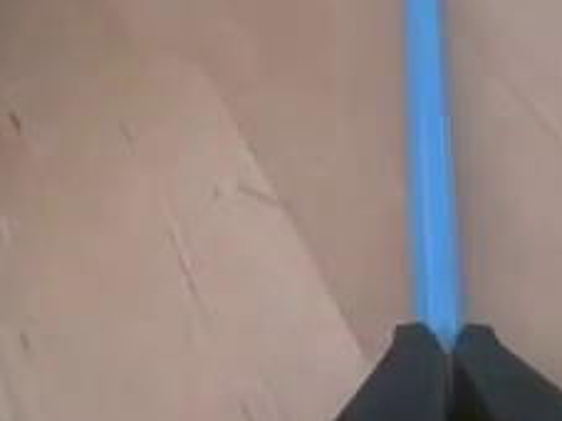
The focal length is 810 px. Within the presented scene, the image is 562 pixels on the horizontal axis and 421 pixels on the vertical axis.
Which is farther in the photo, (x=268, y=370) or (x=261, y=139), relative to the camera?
(x=261, y=139)

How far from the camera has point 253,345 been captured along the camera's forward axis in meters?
0.120

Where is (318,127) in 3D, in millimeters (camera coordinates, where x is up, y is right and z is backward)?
(15, 7, -146)

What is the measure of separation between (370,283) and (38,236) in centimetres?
5.5

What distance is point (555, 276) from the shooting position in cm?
12.2

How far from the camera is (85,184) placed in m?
0.144

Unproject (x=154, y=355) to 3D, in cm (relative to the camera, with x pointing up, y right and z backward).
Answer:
(-2.2, -1.8, -12.2)

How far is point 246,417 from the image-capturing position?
0.373ft

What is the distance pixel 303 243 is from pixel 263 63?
0.044m

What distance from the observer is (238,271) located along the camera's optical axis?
12.9cm

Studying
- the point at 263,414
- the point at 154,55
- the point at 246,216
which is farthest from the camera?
the point at 154,55

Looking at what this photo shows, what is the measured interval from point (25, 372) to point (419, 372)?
6.4 cm

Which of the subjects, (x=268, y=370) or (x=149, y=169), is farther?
(x=149, y=169)

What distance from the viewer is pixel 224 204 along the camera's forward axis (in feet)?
0.452

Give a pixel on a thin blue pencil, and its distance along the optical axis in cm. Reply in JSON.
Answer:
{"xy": [427, 73], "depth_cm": 14.4}

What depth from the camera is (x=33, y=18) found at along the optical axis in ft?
0.566

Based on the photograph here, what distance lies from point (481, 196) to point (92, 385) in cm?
6.8

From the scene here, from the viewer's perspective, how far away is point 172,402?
116 millimetres
